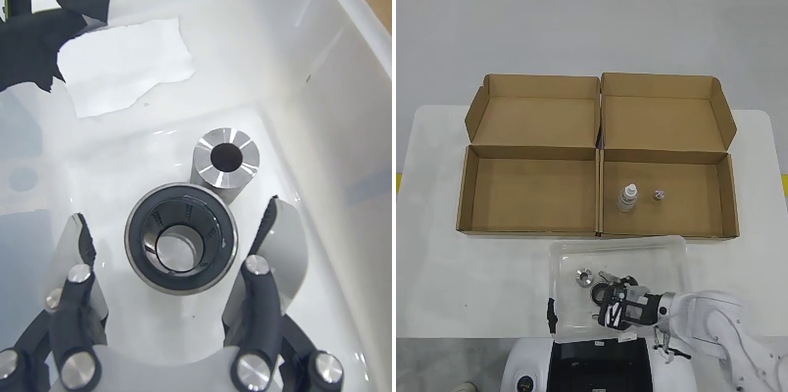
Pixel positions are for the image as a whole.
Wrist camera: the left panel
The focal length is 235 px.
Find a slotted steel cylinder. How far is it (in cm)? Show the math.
Pixel: (226, 168)
Endpoints: (195, 144), (252, 178)
Apparent size = √((252 - 195)² + (178 - 144)²) = 66 px
True size ≈ 3.8 cm
Distance from the camera = focal length · true size / apparent size = 235 · 3.8 / 66 = 13.5 cm
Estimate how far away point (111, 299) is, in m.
0.17
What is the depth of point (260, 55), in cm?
15.4
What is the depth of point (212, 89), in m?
0.18
